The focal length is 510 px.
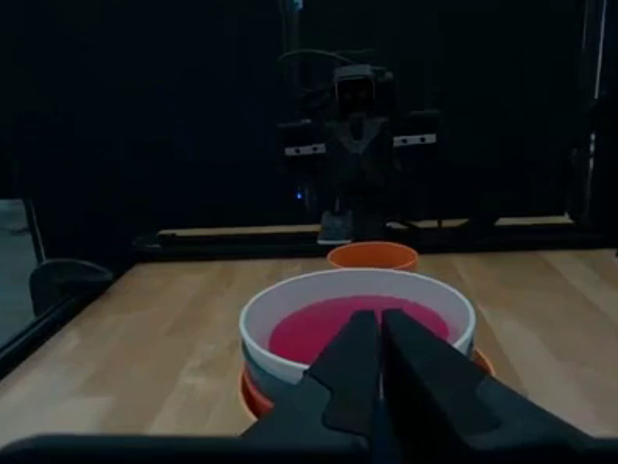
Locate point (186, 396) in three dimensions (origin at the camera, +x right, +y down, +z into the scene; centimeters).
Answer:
(-10.4, 14.0, 43.1)

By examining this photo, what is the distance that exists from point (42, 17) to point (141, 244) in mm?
761

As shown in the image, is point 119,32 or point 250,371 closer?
point 250,371

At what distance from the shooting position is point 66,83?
4.059 ft

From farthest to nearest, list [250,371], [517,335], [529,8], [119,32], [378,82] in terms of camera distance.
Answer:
[119,32]
[529,8]
[378,82]
[517,335]
[250,371]

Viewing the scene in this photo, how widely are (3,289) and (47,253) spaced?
1642mm

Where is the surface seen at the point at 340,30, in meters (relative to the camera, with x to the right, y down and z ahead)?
(0.072, -0.448, 1.136)

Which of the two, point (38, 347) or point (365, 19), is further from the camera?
point (365, 19)

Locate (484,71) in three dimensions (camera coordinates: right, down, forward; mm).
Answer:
(384, -351, 1097)

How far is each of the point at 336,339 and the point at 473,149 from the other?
111.8 centimetres

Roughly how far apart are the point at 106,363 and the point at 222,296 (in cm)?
17.8

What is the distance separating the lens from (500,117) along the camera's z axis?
43.53 inches

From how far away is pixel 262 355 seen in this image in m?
0.28

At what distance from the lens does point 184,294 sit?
648 mm

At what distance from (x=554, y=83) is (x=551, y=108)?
0.05 m

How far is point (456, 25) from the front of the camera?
1.09 metres

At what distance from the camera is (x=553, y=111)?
42.73 inches

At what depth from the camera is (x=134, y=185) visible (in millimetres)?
1264

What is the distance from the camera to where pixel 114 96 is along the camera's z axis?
4.018ft

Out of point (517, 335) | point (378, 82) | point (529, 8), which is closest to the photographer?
point (517, 335)

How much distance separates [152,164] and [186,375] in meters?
0.88

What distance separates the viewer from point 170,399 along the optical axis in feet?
1.41

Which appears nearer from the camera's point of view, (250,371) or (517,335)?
(250,371)
